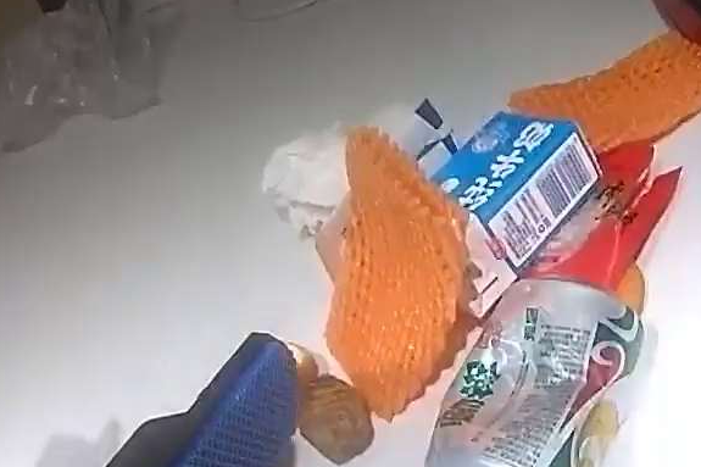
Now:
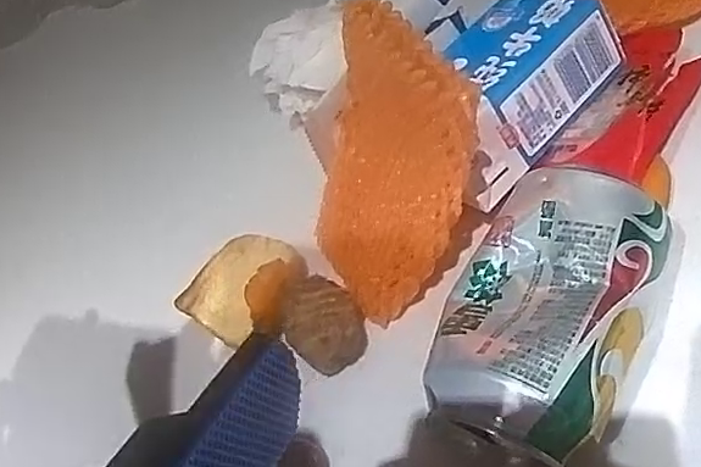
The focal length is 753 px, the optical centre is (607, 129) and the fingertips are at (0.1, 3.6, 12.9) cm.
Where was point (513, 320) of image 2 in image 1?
[503, 413]
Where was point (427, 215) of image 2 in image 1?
[425, 321]
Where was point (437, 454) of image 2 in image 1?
out of view
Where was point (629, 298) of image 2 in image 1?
[604, 392]
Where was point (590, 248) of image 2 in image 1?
[569, 348]
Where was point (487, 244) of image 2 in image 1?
[478, 346]
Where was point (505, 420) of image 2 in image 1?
out of view
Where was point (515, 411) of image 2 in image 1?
out of view
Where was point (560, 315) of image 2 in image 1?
[543, 407]
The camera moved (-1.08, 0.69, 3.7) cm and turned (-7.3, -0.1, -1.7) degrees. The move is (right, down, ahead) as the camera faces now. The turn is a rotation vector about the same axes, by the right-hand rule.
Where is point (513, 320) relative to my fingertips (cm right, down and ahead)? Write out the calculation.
In image 1: (503, 413)
Lens distortion: too large to triangulate
Depth by eye: about 25.5 cm
Right of the camera: about -3.3 cm
Down from the camera: about 6.7 cm
Offset = (right, down, depth) - fingertips = (-3.3, 6.7, 25.5) - (0.1, 3.6, 12.9) = (-3.4, 3.1, 12.6) cm
Would closing now pinch that exact spot? no
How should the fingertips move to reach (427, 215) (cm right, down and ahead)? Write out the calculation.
In image 1: (425, 321)
Lens distortion: small
Without the rotation = (425, 321) rotated by (7.3, 0.1, 1.7) degrees = (427, 216)
Shift in y = 216 - 215 = 1 px, too small to triangulate
Depth by eye: about 29.0 cm
Right of the camera: about -7.1 cm
Down from the camera: about 3.4 cm
Offset = (right, down, depth) - fingertips = (-7.1, 3.4, 29.0) - (0.1, 3.6, 12.9) = (-7.2, -0.2, 16.1) cm
Would closing now pinch that exact spot? no
